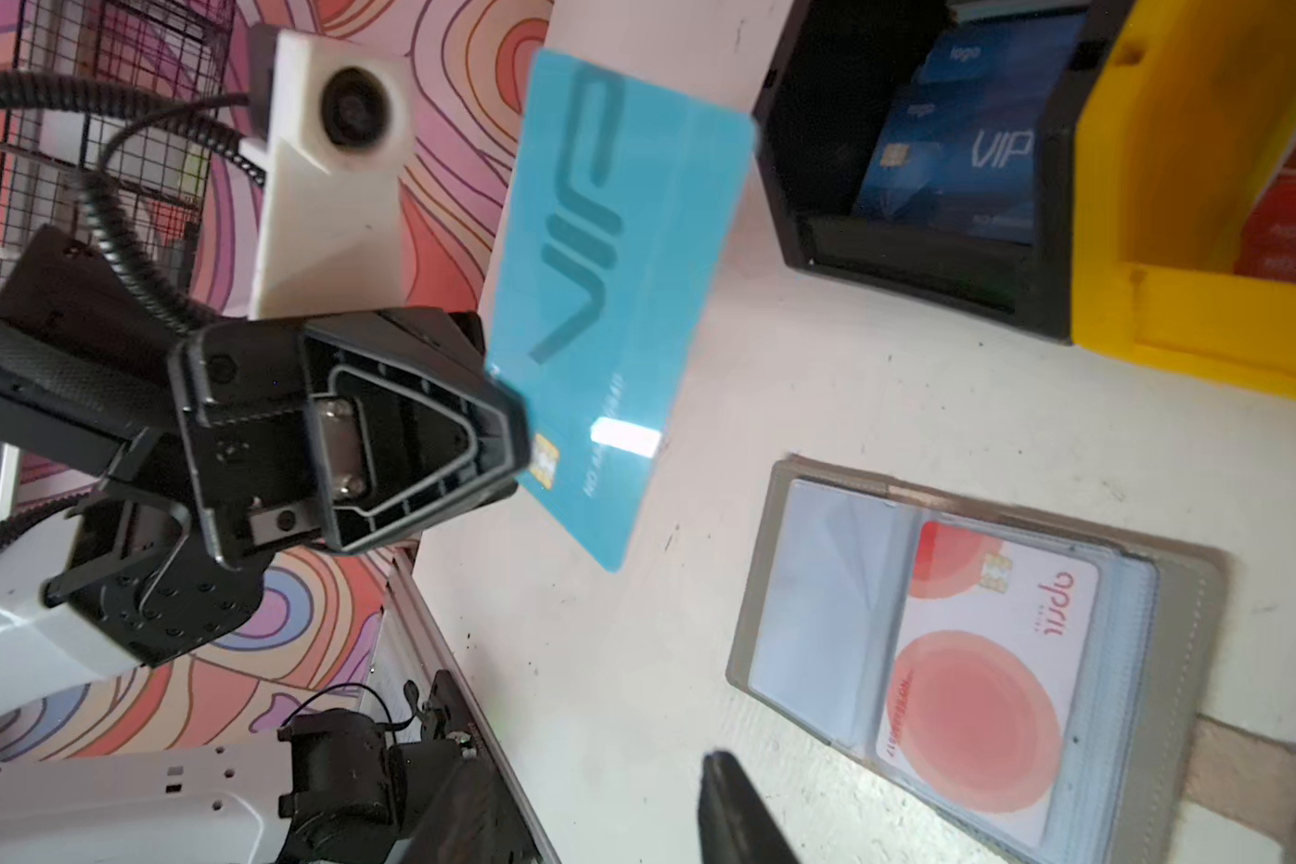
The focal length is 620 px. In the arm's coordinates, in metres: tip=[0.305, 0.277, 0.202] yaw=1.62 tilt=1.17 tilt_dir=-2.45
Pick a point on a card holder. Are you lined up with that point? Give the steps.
Card holder: at (922, 600)
Where the gripper would land if it went straight down: (1058, 728)
Offset right in the picture: about -0.033 m
Offset up in the picture: about 0.040 m
Picture right, in the arm's axes = (cos(yaw), sin(yaw)) = (cos(1.62), sin(1.62)) = (-0.049, 0.999)
Picture up, in the arm's axes = (-sin(yaw), cos(yaw)) = (-0.999, -0.049)
Move = offset right * picture right + offset up * picture up = -0.033 * (-0.049, 0.999) + 0.040 * (-0.999, -0.049) = (-0.038, -0.035) m
Target = tip + move = (0.305, 0.277) + (-0.038, -0.035) = (0.267, 0.242) m
Distance to move = sqrt((-0.038)^2 + (-0.035)^2) = 0.052 m
Lined up (within 0.02 m)? 0.052 >= 0.02, so no
